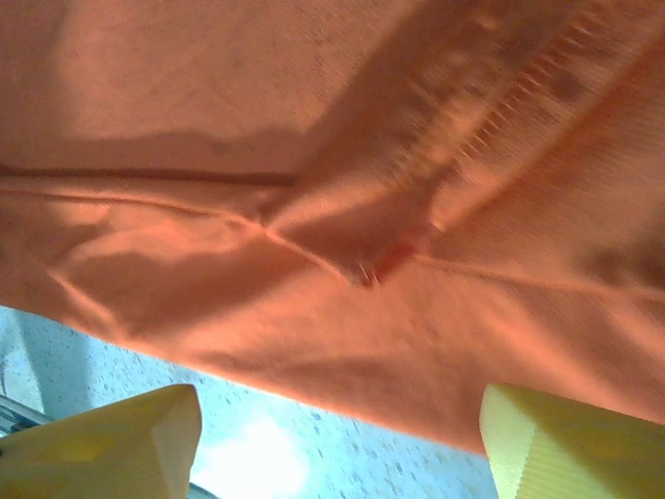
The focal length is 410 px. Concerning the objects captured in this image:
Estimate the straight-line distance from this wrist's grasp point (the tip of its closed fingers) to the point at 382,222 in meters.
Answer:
0.067

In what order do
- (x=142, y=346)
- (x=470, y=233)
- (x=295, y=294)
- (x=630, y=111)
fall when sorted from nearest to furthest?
(x=630, y=111), (x=470, y=233), (x=295, y=294), (x=142, y=346)

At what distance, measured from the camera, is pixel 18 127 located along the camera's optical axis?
0.904 feet

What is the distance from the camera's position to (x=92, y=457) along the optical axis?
0.062 metres

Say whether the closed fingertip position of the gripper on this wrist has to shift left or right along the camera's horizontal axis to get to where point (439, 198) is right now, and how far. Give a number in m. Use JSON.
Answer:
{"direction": "right", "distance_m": 0.033}

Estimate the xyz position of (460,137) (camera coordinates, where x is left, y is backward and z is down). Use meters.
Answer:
(-0.038, -0.121, -0.035)

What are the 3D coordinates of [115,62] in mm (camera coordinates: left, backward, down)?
(112, -206, -98)

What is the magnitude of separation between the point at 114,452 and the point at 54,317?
1.052 feet

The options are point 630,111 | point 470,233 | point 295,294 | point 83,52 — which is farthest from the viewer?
point 83,52

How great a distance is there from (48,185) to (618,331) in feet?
1.029

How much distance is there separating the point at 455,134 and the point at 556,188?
0.034m

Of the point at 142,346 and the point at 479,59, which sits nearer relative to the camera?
the point at 479,59

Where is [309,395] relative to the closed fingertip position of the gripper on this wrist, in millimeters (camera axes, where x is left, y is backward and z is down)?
(13, -104, 34)

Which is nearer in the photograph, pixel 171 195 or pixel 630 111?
pixel 630 111

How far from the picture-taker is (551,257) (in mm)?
128

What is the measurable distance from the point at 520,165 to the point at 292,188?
0.084 metres

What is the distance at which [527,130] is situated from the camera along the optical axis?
4.45 inches

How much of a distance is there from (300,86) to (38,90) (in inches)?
7.73

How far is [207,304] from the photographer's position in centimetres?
21.4

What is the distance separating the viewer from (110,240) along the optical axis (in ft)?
0.806

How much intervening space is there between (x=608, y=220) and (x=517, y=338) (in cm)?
4.8

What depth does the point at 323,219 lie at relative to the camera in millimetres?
151

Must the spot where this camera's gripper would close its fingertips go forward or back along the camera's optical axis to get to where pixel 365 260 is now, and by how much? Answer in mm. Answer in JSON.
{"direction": "forward", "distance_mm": 50}

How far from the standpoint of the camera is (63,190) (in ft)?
0.830

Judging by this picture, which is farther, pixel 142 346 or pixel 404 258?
pixel 142 346

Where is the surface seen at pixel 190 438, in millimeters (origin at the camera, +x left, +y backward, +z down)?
(32, -89, 41)

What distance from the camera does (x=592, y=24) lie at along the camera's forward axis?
102 mm
